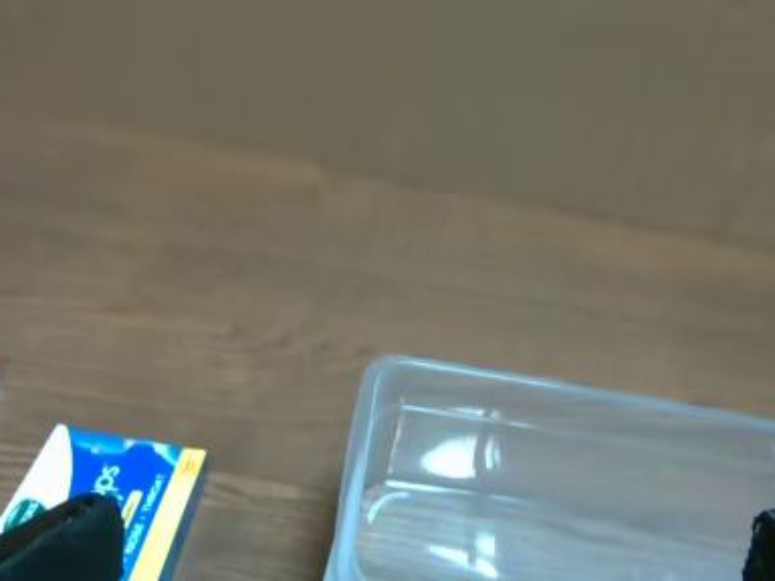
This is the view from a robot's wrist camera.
With the camera held level facing south, which way from centre lies the container near (554, 501), east or west?
Answer:
West.
Sliding the camera sideways to centre the container near (554, 501), which way should it move, right or left?
Answer:
Right.
